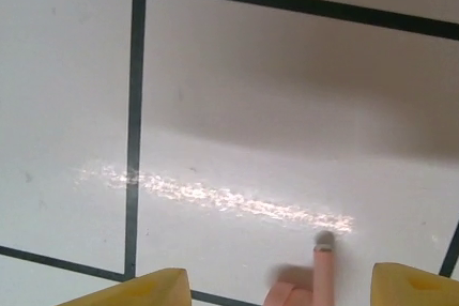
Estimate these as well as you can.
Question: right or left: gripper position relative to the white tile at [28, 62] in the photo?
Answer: Right.

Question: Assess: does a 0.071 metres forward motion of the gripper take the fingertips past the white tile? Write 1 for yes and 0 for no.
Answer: 1

